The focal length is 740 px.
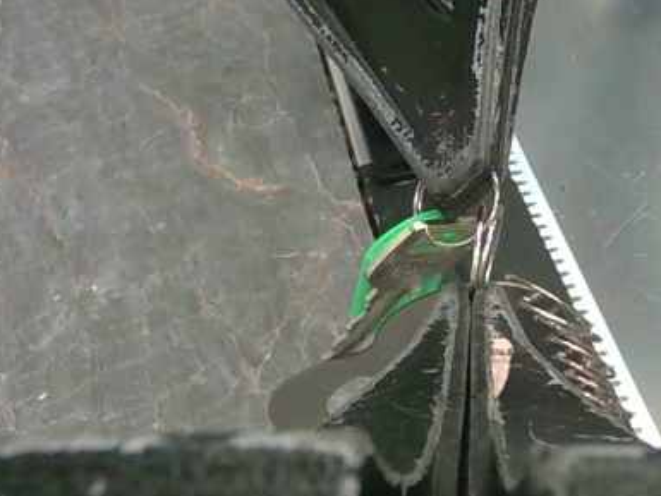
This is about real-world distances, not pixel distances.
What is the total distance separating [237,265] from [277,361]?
8.4cm

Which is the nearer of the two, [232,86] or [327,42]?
[327,42]

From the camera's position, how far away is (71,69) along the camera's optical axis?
0.695 metres

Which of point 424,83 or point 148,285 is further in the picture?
point 148,285

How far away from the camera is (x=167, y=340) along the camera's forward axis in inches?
20.44

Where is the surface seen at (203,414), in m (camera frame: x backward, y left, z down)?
(-0.484, 0.074, 0.101)

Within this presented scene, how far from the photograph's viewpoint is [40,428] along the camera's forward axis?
495mm

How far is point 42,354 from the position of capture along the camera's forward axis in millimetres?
526

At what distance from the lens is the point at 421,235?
141 millimetres

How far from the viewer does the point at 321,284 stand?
0.528 m

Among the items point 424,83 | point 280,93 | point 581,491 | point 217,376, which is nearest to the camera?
point 581,491

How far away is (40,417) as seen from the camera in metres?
0.499

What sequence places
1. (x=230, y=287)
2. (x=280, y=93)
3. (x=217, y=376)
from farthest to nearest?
(x=280, y=93), (x=230, y=287), (x=217, y=376)

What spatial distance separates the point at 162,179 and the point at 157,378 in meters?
0.171

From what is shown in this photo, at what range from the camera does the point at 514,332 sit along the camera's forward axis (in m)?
0.115

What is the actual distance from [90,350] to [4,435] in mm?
66

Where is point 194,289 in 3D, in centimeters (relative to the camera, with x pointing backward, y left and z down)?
(-54.0, 8.9, 2.7)

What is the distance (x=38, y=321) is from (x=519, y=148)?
1.194ft

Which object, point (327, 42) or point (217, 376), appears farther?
point (217, 376)

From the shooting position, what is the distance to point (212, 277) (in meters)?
0.544

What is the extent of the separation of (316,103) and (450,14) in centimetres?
50.0

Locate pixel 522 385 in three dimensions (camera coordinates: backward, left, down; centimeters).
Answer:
(-9.3, -2.5, 1.8)

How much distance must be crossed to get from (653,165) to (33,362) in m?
0.459
